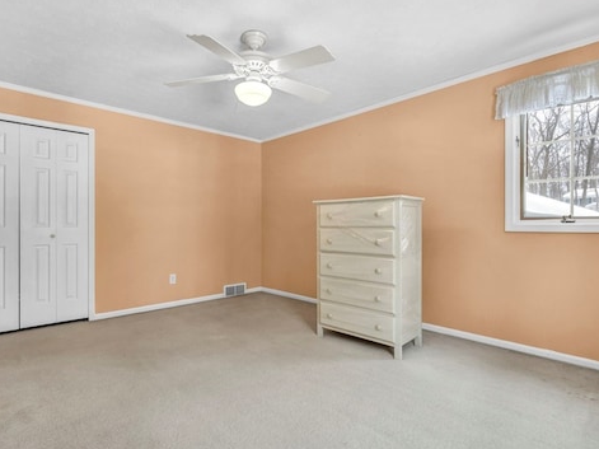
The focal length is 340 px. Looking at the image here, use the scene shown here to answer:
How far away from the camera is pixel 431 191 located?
3398 mm

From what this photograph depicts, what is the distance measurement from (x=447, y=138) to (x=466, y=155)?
0.84ft

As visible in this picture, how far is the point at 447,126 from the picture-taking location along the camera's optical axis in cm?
328

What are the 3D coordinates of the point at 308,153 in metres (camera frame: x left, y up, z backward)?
(-0.11, 0.97, -4.59)

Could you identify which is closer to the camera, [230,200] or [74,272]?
[74,272]

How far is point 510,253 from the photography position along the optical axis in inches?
115

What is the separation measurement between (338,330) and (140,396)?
171 cm

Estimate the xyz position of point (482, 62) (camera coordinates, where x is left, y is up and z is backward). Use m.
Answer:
(-1.51, 1.34, -2.90)

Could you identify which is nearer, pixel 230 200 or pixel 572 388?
pixel 572 388

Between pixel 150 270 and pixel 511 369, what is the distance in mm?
3726

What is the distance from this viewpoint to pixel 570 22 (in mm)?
2359

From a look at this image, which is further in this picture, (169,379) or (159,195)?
(159,195)

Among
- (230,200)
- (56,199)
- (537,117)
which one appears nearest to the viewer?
(537,117)

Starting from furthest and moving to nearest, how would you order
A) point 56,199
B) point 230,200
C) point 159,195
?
point 230,200 → point 159,195 → point 56,199

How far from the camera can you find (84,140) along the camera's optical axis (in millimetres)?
3557

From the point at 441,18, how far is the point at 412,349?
8.20ft

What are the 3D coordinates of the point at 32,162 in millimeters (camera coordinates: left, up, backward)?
(2675, 623, -3225)

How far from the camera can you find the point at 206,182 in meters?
4.61

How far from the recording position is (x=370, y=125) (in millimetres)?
3888

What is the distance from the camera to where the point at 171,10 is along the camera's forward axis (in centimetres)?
208

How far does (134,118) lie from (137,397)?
10.3 ft

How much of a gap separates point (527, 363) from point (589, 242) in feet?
3.27

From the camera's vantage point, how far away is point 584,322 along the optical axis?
8.51 feet
